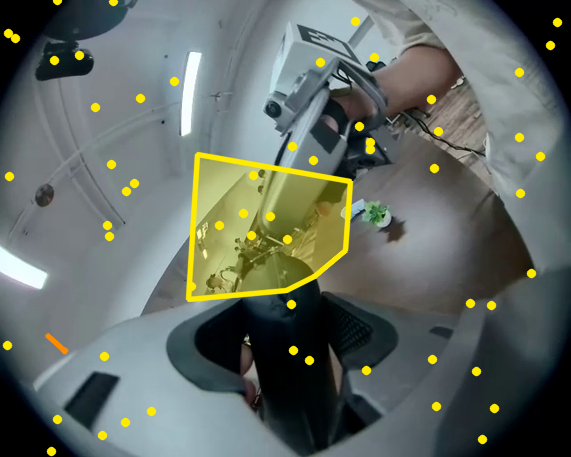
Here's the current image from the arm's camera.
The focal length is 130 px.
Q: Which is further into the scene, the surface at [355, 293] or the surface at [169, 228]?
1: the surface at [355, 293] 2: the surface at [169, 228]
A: 2
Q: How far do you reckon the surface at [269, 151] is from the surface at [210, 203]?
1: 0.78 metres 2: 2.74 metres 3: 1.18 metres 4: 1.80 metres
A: 4
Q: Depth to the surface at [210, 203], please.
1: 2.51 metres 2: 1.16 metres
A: 1
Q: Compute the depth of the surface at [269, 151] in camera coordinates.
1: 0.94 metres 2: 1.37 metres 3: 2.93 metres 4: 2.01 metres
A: 3
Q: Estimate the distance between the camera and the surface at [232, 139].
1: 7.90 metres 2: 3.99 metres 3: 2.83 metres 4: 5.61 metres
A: 3
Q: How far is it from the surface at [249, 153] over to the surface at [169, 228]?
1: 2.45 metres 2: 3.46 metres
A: 1
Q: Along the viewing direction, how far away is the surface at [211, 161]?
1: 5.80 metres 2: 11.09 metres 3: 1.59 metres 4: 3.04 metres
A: 4
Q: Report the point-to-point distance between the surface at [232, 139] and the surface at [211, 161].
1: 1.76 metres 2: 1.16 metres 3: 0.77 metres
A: 3
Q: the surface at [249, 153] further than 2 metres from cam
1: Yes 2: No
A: 1
